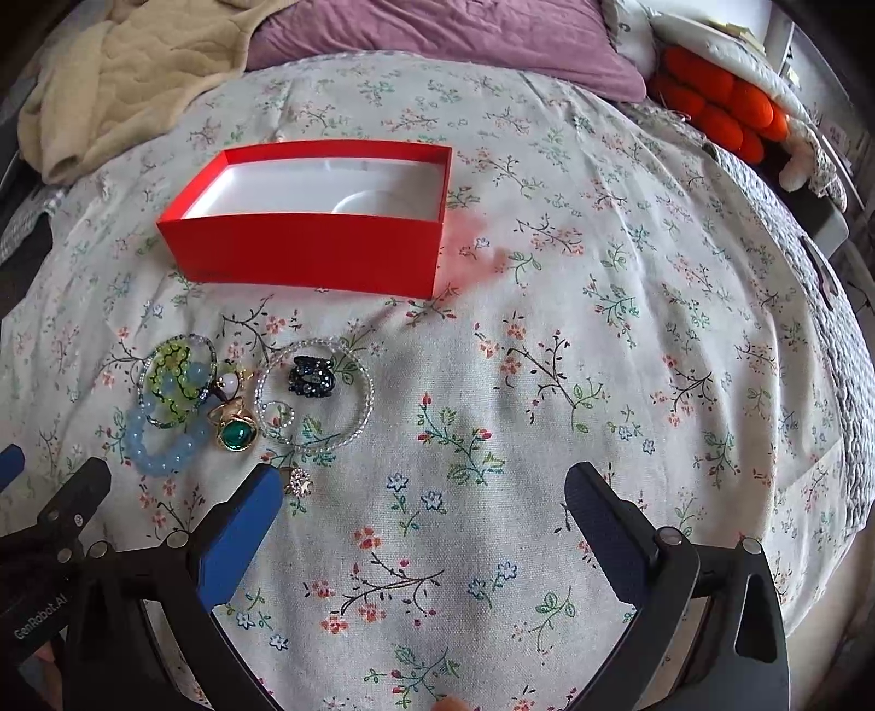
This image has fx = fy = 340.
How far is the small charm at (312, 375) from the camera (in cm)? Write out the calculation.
Physical span ~ 2.0 cm
Edges: (309, 397), (316, 358)
Span in pixels = sqrt((316 - 309)**2 + (397 - 358)**2) = 40 px
Depth = focal length * physical span / span in pixels = 340 * 2.0 / 40 = 17.0 cm
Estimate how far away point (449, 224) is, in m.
0.231
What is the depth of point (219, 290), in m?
0.187
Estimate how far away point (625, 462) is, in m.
0.154
